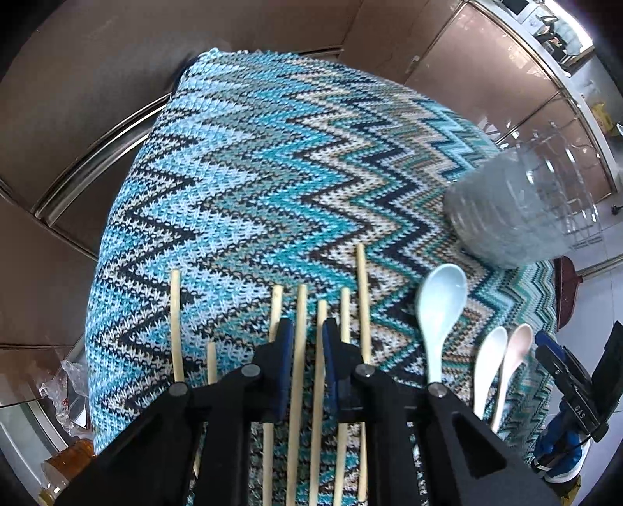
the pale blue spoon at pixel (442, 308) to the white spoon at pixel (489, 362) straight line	8.9 cm.
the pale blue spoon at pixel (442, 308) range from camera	14.8 cm.
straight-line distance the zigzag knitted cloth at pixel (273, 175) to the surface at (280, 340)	11.0 cm.
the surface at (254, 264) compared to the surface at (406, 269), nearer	The surface at (254, 264).
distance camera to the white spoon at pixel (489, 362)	15.5 cm.
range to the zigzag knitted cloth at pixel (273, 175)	15.6 cm.
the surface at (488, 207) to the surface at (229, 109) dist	22.4 cm.
